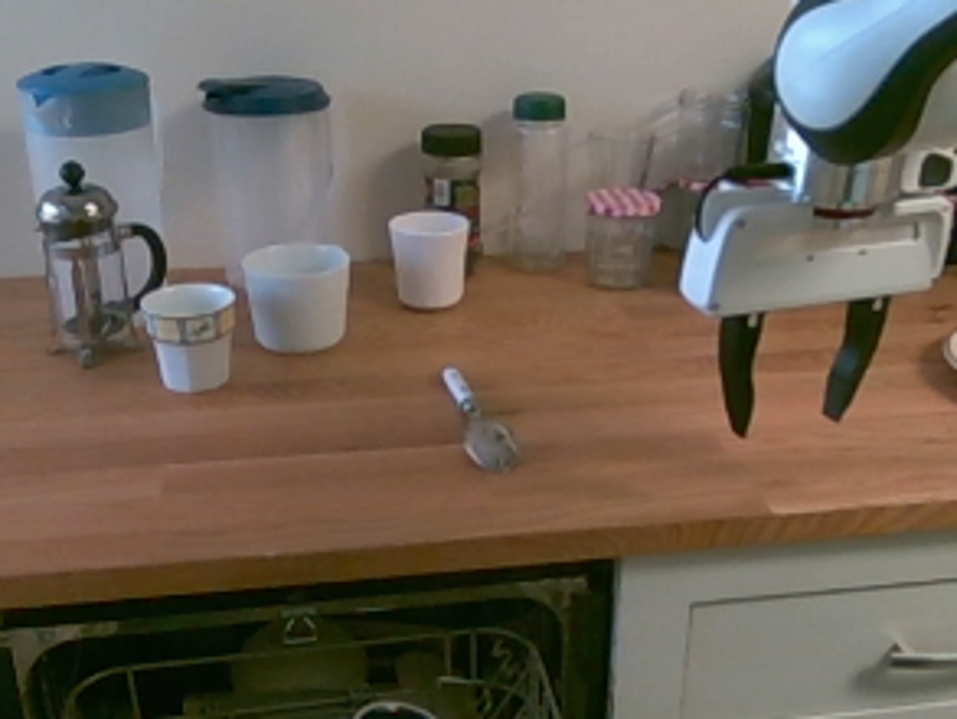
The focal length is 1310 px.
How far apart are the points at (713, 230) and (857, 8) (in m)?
0.189
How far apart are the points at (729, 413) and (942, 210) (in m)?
0.196
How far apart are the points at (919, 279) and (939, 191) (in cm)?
7.0
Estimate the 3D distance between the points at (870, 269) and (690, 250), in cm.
13.3
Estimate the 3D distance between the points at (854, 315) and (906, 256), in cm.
5.4
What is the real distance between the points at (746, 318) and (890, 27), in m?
0.249
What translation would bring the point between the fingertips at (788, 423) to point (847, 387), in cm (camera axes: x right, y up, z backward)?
4.2, 2.6, 0.2
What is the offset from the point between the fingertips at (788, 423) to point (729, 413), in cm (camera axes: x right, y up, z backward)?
-4.6, 0.7, 1.9
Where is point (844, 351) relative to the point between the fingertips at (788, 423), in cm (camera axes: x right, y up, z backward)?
3.9, 5.1, 0.4
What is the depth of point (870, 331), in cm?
91.8
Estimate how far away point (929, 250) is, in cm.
89.8
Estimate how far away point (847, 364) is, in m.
0.933
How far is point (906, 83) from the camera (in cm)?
66.0
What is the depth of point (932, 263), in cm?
90.4
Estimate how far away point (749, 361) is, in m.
0.884
